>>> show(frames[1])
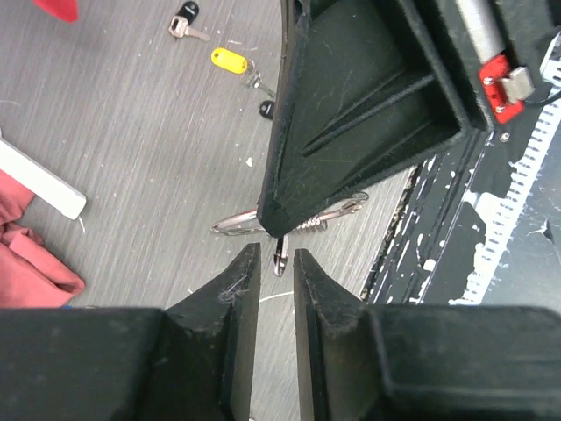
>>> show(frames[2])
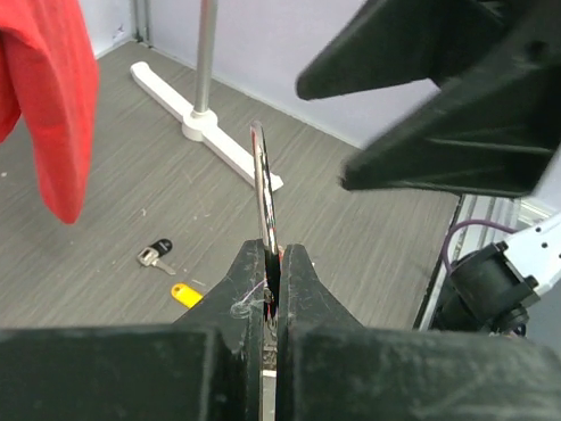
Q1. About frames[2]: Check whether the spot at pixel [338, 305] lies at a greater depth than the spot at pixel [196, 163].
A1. no

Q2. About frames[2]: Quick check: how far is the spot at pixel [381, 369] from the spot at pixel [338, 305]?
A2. Roughly 6 centimetres.

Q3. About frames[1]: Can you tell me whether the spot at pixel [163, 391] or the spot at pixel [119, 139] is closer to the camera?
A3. The spot at pixel [163, 391].

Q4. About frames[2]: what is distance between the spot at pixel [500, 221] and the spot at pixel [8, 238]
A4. About 73 centimetres.

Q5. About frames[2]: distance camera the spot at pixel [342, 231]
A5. 67 centimetres or so.

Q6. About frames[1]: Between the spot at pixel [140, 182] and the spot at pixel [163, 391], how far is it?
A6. Around 45 centimetres.

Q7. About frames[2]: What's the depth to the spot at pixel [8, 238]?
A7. Roughly 57 centimetres.

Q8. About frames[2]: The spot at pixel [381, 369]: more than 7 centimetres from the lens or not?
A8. no

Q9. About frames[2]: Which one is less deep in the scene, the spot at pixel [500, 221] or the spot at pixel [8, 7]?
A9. The spot at pixel [8, 7] is in front.

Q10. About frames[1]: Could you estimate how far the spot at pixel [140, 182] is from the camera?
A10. Looks like 45 centimetres.

